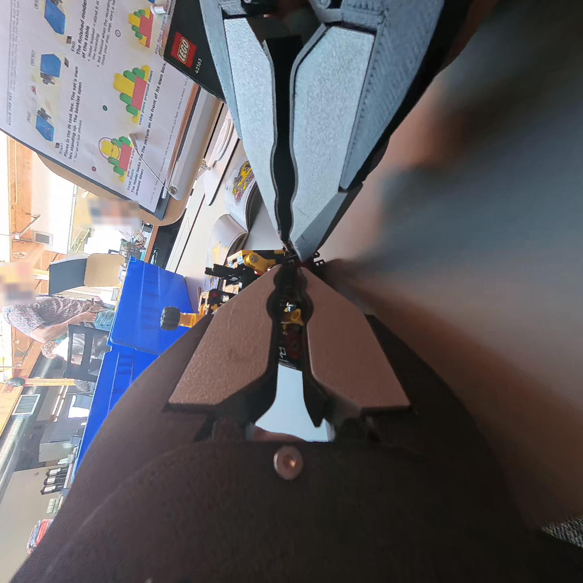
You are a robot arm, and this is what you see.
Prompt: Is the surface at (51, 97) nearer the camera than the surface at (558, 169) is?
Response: No.

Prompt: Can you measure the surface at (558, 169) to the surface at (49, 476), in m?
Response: 7.405 m.

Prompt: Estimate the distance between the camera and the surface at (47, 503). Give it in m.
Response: 4.497 m.

